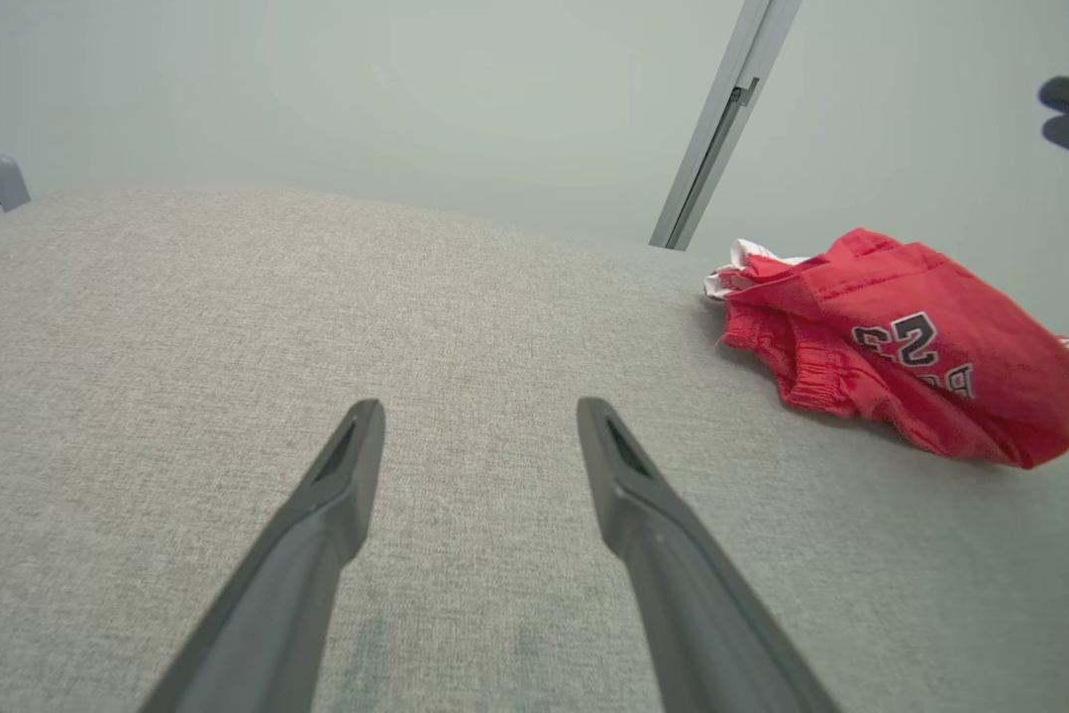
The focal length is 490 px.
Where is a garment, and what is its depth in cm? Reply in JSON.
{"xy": [891, 339], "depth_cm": 23.3}
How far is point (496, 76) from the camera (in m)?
0.611
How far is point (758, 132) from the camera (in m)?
0.649
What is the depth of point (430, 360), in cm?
24.5
